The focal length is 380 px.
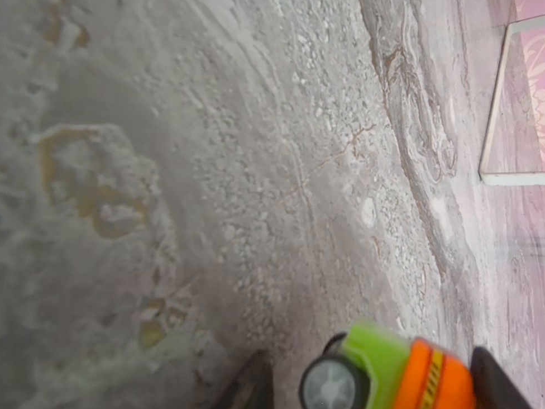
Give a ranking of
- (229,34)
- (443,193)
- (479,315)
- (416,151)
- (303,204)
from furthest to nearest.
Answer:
1. (479,315)
2. (443,193)
3. (416,151)
4. (303,204)
5. (229,34)

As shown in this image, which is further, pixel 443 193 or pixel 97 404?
pixel 443 193

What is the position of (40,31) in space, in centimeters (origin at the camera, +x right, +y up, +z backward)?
(-3.7, 2.7, -7.1)

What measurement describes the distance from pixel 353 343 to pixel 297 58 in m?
0.077

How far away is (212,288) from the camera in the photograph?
0.316 feet

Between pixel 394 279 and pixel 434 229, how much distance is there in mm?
50

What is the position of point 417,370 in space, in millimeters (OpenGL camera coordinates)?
(31, -33, -79)

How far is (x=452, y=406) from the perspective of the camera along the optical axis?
76mm

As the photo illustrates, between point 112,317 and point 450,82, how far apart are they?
21.1 centimetres

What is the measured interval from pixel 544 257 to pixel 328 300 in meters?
0.556

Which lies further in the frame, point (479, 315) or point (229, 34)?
point (479, 315)

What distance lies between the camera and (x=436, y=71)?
195 millimetres

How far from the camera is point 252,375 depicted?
94mm

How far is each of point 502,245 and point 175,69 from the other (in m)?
0.321

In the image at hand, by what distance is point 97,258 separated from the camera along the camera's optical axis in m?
0.079

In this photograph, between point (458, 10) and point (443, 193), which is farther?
point (458, 10)

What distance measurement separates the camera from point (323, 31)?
0.403ft

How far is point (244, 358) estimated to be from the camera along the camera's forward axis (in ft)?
0.341

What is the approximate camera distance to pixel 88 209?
0.078 meters

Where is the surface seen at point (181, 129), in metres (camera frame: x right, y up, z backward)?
(-0.019, 0.016, -0.089)

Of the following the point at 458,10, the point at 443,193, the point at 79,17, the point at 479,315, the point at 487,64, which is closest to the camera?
the point at 79,17

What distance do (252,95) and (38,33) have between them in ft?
0.149

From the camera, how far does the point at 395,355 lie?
0.082 meters
